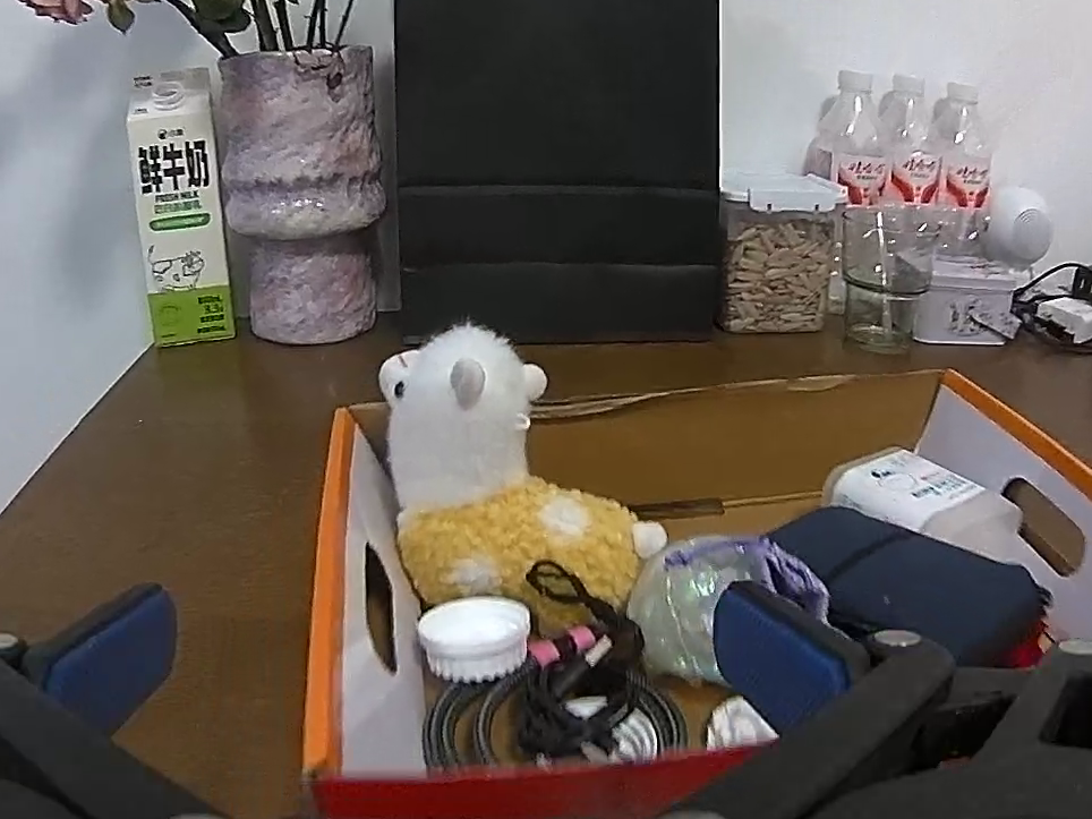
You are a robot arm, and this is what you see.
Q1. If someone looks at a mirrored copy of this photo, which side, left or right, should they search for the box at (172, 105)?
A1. right

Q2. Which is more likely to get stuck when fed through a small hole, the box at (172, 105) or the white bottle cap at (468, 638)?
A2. the box

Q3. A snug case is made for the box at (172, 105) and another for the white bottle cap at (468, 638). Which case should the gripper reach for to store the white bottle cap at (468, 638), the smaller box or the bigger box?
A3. the smaller box

